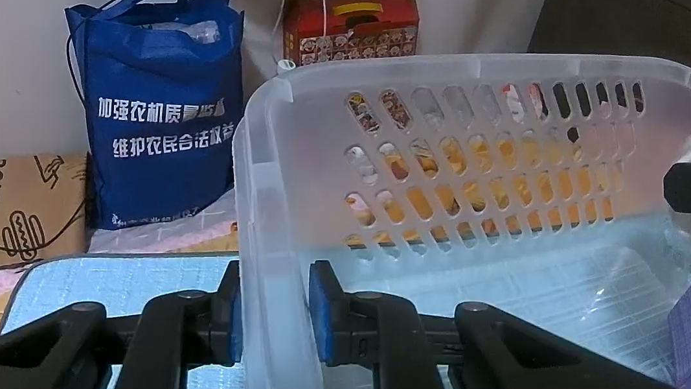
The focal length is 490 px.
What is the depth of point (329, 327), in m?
0.10
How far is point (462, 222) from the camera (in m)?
0.25
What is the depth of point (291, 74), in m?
0.20
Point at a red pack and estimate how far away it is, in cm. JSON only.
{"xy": [366, 26], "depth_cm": 87.0}
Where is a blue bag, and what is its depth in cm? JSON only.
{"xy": [160, 93], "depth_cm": 67.9}
